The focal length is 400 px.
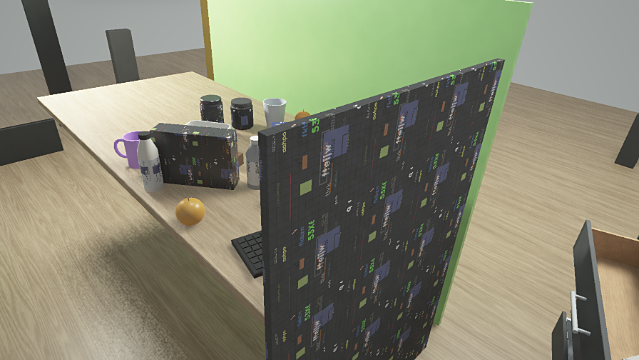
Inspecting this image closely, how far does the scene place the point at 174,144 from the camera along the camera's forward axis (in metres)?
1.07

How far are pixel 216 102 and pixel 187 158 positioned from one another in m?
0.35

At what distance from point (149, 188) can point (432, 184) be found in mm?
751

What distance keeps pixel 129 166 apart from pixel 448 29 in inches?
41.37

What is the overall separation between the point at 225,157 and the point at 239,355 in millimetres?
815

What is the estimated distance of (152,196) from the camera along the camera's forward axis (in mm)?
1071

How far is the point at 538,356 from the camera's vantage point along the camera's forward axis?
1.52 meters

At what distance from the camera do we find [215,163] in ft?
3.55

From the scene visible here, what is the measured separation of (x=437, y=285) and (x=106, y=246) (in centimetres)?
157.9

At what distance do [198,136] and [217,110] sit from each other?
1.178 ft

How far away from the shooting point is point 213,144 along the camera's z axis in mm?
1053

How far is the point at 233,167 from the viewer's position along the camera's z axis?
1096 mm

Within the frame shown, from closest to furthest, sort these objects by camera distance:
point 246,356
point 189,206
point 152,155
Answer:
point 189,206 → point 152,155 → point 246,356

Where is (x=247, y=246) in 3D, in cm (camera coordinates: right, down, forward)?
(-16.2, 14.9, 88.6)

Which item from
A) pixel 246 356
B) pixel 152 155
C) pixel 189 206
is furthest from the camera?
pixel 246 356

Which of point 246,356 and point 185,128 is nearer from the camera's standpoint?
point 185,128

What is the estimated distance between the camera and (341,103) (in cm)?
160.9

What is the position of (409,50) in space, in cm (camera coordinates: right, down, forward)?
(29.8, -42.8, 131.0)

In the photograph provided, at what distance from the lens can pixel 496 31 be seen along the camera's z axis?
1.10m

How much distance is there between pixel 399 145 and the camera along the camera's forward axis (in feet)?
2.56

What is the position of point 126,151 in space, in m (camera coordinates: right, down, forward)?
(-0.573, -0.086, 1.176)
